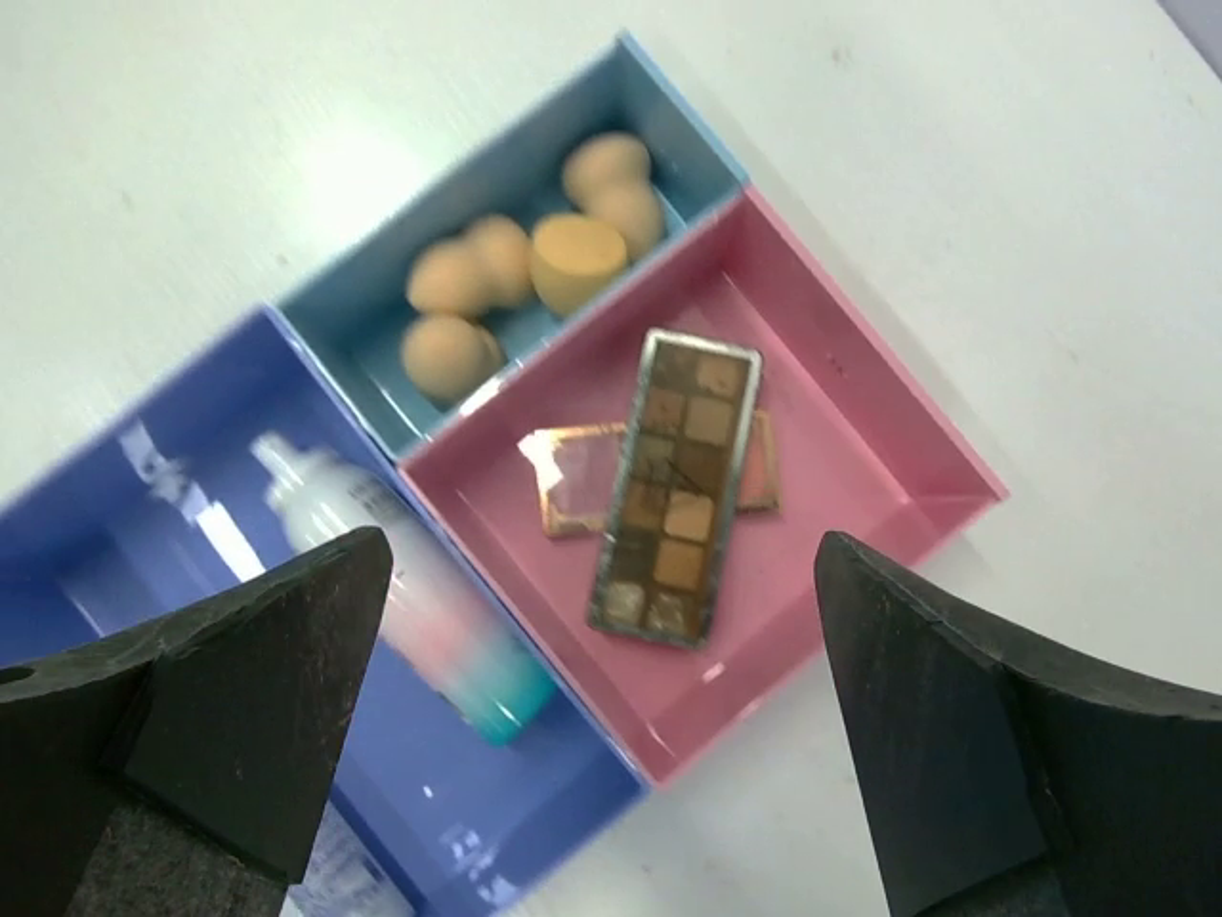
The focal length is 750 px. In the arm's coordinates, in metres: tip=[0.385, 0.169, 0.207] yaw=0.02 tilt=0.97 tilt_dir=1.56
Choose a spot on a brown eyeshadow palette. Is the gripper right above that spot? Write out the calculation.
Brown eyeshadow palette: at (697, 386)
Where the gripper would land: (597, 535)
Offset right in the picture ≈ 0.042 m
Offset up in the picture ≈ 0.064 m
Picture right, in the arm's axes = (cos(yaw), sin(yaw)) = (cos(0.02), sin(0.02)) = (1.000, 0.020)
Picture up, in the arm's axes = (-sin(yaw), cos(yaw)) = (-0.020, 1.000)
Move = offset right × picture right + offset up × picture up = 0.042 × (1.000, 0.020) + 0.064 × (-0.020, 1.000) = (0.041, 0.065) m
Target = tip + move = (0.385, 0.169) + (0.041, 0.065) = (0.426, 0.234) m
Length of the move = √(0.041² + 0.065²) = 0.077 m
Lined up (within 0.02 m)? 0.077 ≥ 0.02, so no
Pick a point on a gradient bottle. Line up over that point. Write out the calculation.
Gradient bottle: at (440, 621)
Where the gripper would land: (597, 535)
Offset right in the picture ≈ -0.061 m
Offset up in the picture ≈ -0.033 m
Picture right, in the arm's axes = (cos(yaw), sin(yaw)) = (cos(0.02), sin(0.02)) = (1.000, 0.020)
Picture up, in the arm's axes = (-sin(yaw), cos(yaw)) = (-0.020, 1.000)
Move = offset right × picture right + offset up × picture up = -0.061 × (1.000, 0.020) + (-0.033) × (-0.020, 1.000) = (-0.060, -0.034) m
Target = tip + move = (0.385, 0.169) + (-0.060, -0.034) = (0.325, 0.135) m
Length of the move = √((-0.060)² + (-0.034)²) = 0.069 m
Lined up already (within 0.02 m)? 0.069 ≥ 0.02, so no
